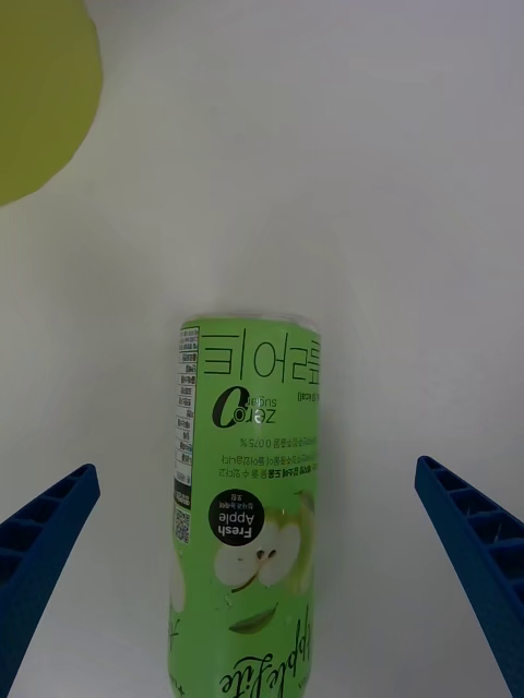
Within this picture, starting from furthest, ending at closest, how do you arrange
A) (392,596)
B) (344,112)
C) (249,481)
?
(344,112) > (392,596) > (249,481)

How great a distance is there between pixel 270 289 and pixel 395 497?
0.126 metres

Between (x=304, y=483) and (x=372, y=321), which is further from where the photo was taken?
(x=372, y=321)

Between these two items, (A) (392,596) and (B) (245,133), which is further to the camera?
(B) (245,133)

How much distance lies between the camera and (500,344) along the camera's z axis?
0.720 ft

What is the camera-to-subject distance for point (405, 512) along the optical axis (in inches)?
8.54

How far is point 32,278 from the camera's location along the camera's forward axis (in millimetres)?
239

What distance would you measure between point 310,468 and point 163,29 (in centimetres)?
25.9

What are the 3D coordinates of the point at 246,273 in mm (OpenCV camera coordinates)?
(-8, -42, 232)

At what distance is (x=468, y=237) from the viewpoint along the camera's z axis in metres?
0.225

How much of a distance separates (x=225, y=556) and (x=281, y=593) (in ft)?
0.088

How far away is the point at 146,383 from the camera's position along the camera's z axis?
231mm

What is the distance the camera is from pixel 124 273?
23.7 centimetres

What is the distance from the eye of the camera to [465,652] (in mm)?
211

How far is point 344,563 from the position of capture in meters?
0.217

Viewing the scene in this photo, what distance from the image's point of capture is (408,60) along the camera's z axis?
23.7 cm

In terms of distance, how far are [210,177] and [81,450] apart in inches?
6.52

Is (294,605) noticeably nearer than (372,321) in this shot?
Yes

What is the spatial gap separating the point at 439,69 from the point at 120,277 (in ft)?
0.692

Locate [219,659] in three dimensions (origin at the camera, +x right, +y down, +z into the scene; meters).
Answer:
(-0.015, 0.116, 0.161)

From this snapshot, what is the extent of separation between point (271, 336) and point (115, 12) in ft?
0.751

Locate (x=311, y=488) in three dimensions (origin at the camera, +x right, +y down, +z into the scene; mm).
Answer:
(22, 58, 181)

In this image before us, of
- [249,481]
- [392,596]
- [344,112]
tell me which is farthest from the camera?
[344,112]
